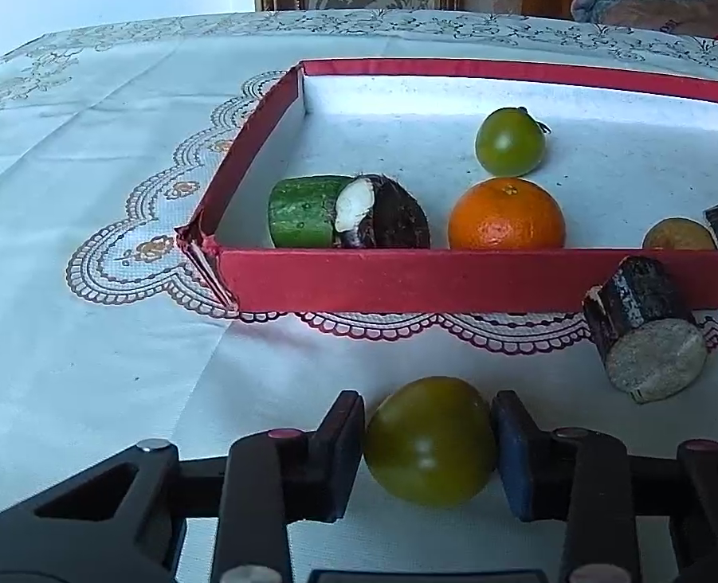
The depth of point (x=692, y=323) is 16.1 cm.
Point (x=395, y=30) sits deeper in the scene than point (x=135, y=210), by 26.0 cm.
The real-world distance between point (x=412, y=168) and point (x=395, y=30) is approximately 30.7 cm.
